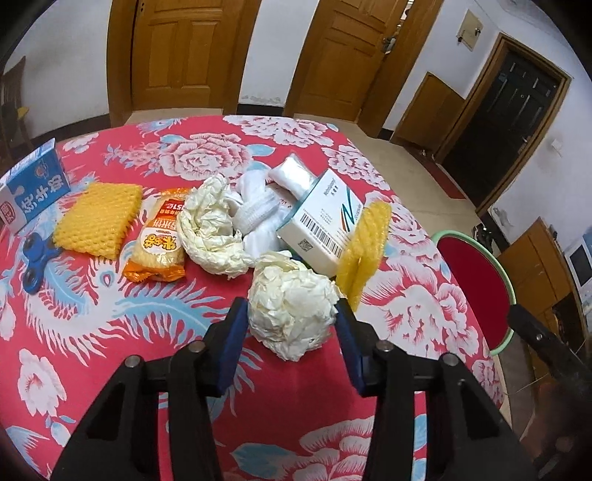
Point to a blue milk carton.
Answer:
(33, 192)

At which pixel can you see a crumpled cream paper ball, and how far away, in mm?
(291, 309), 108 mm

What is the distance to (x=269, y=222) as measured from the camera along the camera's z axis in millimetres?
167

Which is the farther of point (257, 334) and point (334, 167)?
point (334, 167)

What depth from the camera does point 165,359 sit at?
0.231ft

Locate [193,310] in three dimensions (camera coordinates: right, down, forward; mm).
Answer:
(-70, 46, 144)

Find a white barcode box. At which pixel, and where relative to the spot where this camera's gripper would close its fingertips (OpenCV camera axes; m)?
(322, 218), offset (0.021, -0.053, 0.027)

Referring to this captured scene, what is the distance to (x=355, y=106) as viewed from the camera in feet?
6.245

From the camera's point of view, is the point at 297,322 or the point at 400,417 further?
the point at 297,322

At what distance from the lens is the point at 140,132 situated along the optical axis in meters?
0.253

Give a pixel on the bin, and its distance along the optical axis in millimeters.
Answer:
(477,289), 367 millimeters

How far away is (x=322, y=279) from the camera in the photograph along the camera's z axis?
0.116 metres

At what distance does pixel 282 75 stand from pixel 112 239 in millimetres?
1650

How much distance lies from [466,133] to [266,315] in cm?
295.0

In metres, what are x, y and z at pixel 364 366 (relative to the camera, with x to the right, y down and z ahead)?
(0.025, 0.043, 0.070)

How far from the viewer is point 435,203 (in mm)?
1530

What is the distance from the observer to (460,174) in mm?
2020

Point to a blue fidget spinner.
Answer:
(33,259)

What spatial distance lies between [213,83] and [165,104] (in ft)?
1.394

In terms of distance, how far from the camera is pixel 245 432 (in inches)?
4.10

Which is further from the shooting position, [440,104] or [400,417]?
[440,104]

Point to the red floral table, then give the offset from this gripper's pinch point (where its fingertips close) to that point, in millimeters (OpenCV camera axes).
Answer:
(148, 333), offset (-99, 26, -6)

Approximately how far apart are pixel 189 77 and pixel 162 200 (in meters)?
1.756
